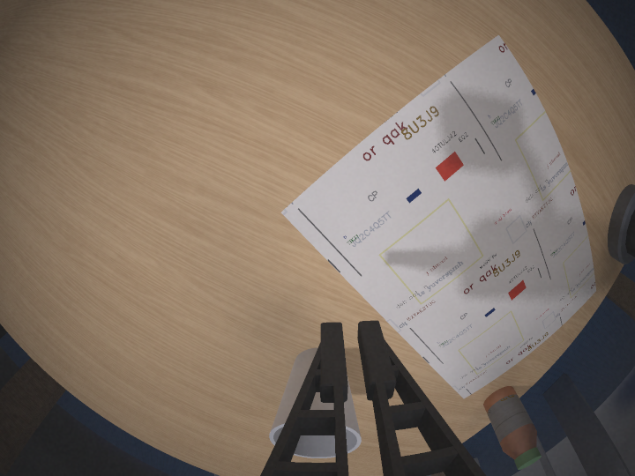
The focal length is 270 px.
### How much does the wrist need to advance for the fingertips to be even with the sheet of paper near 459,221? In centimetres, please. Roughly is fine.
~8 centimetres

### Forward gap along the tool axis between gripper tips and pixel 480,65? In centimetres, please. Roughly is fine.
~8 centimetres

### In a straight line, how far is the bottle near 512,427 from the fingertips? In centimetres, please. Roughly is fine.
~28 centimetres

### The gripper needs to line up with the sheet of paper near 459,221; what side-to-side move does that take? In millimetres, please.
88 millimetres right

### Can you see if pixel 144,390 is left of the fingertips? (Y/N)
Y

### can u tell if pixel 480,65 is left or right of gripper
right

